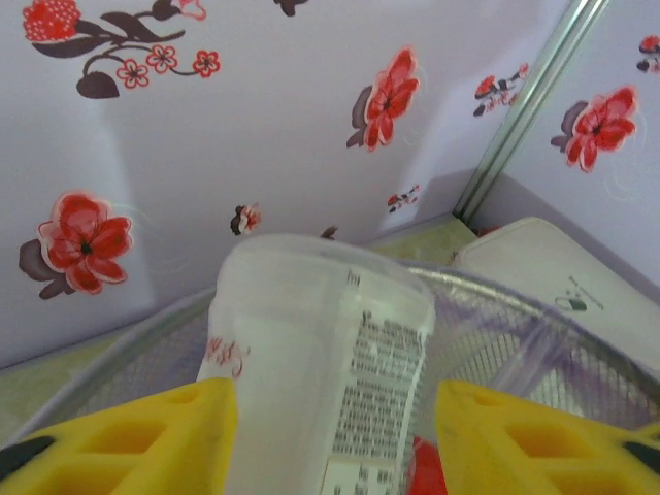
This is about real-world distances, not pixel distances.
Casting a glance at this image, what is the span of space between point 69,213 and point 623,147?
2.113ft

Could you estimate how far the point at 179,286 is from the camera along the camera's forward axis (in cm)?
45.3

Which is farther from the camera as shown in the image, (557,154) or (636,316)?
(557,154)

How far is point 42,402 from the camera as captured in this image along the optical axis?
36.0 cm

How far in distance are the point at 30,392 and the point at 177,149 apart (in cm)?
25.9

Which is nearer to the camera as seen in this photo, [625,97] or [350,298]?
[350,298]

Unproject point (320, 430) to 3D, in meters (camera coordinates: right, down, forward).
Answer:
(-0.002, 0.042, 0.092)

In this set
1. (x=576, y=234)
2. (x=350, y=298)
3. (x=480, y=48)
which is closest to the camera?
(x=350, y=298)

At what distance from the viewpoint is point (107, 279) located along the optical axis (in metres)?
0.389

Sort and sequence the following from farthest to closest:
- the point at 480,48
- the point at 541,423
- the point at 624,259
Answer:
1. the point at 624,259
2. the point at 480,48
3. the point at 541,423

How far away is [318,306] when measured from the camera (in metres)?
0.098

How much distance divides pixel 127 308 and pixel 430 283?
363mm

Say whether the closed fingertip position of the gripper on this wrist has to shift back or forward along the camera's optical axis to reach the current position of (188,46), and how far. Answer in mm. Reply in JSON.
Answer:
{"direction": "forward", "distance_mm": 194}

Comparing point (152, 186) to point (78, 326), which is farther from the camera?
point (78, 326)

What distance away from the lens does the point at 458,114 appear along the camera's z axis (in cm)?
54.4

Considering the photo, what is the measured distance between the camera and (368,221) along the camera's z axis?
1.957 feet

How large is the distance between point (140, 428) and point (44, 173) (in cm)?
29.4

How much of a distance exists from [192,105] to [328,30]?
0.435ft

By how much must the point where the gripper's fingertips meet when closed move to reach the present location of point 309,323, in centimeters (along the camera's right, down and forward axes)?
(-0.6, -1.2, 0.2)

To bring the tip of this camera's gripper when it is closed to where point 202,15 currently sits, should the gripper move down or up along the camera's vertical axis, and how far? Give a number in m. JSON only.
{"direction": "up", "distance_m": 0.191}

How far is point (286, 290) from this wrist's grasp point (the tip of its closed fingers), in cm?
2.3

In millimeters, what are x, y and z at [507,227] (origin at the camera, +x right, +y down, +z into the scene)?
(245, -27, 557)

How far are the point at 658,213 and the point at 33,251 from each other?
69.8 centimetres

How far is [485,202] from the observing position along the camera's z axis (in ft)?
2.366

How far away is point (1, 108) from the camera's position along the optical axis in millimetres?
251

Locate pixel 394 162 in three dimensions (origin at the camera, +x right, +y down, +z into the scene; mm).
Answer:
(85, -112, 534)

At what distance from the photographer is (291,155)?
41.9 centimetres
